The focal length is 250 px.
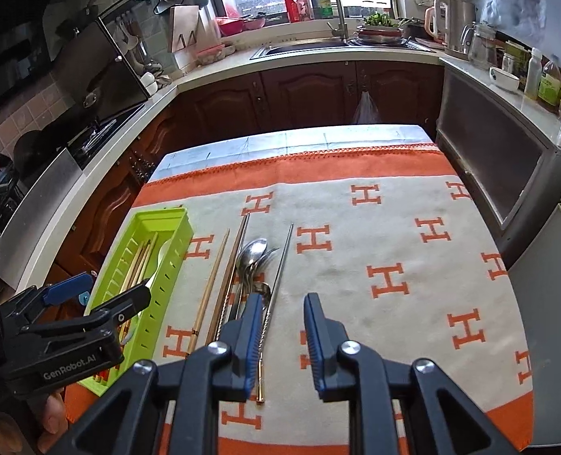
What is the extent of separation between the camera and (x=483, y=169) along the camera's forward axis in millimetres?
582

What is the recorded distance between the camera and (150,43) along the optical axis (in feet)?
2.619

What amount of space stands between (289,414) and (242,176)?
15.51 inches

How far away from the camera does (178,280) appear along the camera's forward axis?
331 mm

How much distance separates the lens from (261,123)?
978 millimetres

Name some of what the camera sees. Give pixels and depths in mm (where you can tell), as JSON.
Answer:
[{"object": "metal chopstick", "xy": [279, 273], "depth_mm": 308}, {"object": "sink", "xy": [302, 44], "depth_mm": 990}, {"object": "grey appliance", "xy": [496, 151]}, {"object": "stove", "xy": [91, 135], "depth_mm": 648}]

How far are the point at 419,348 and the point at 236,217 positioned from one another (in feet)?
1.039

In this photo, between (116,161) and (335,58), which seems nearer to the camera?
(116,161)

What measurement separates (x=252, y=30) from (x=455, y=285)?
1482 millimetres

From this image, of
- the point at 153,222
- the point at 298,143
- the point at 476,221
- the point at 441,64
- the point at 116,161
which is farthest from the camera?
the point at 441,64

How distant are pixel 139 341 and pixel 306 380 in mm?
198

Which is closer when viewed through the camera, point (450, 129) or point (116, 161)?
point (116, 161)

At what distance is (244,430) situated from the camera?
18.9 cm

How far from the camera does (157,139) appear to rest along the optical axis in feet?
2.495

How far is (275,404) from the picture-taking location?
0.206 meters

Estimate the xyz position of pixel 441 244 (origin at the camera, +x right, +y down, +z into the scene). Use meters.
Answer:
(0.220, 0.022, 0.287)

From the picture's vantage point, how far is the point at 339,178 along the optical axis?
15.95 inches

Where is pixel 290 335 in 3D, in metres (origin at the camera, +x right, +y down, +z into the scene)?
(0.011, 0.119, 0.255)
